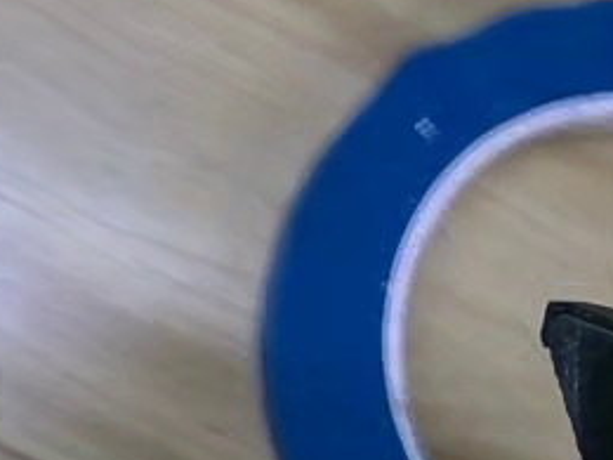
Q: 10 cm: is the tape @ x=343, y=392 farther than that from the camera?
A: Yes
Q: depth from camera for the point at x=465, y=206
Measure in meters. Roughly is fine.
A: It's 0.17 m away.
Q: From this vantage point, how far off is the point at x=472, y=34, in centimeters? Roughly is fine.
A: It's 17 cm away.
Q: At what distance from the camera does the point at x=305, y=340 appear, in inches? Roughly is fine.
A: Roughly 6 in from the viewpoint.
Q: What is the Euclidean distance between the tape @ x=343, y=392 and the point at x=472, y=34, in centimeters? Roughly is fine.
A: I'd say 7 cm.
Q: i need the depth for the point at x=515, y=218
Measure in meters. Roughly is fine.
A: 0.17 m from the camera.
